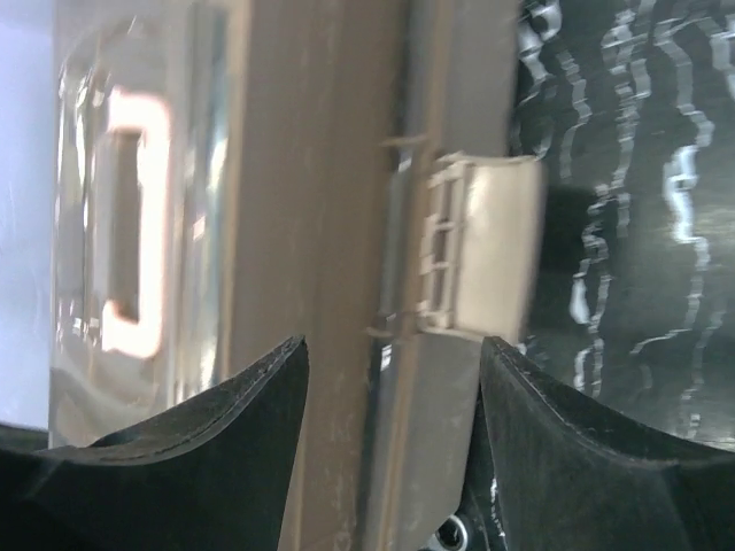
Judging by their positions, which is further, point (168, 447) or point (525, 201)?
point (525, 201)

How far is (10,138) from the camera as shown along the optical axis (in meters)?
0.756

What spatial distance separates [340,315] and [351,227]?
4.1 centimetres

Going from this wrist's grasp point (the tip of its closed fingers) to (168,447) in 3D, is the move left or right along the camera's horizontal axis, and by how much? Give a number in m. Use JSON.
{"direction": "left", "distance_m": 0.035}

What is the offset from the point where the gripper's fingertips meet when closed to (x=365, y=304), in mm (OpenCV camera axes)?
(-8, -6, 93)

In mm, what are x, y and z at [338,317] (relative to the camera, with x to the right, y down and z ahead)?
(-13, 20, 235)

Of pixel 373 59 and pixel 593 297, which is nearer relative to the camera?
pixel 373 59

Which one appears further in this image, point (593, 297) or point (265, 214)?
point (593, 297)

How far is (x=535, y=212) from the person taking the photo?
22.8 cm

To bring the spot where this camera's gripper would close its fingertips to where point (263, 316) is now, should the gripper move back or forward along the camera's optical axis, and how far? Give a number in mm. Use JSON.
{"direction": "forward", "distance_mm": 66}

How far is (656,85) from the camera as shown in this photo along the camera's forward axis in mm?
267

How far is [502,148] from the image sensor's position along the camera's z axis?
1.039 ft

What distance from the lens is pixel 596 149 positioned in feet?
0.953

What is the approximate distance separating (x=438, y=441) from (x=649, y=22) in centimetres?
27.2

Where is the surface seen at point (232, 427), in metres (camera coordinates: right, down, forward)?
(-0.022, 0.025, 0.082)

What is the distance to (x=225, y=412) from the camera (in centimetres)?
8.8

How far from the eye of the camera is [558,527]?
0.244 feet

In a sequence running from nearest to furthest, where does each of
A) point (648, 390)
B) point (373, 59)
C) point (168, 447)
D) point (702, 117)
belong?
point (168, 447), point (373, 59), point (702, 117), point (648, 390)

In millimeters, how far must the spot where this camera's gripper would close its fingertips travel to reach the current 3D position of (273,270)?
83

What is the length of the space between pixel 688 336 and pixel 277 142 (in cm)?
23.5

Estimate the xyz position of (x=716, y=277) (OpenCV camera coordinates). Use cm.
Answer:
(18.4, 0.1, 25.0)

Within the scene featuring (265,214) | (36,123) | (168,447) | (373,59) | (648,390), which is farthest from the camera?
(36,123)

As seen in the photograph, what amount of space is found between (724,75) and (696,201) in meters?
0.065

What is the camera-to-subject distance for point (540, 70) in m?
0.313

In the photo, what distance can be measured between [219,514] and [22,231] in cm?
85.2

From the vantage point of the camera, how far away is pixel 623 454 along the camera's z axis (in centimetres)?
6.1

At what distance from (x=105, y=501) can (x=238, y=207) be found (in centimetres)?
16.1
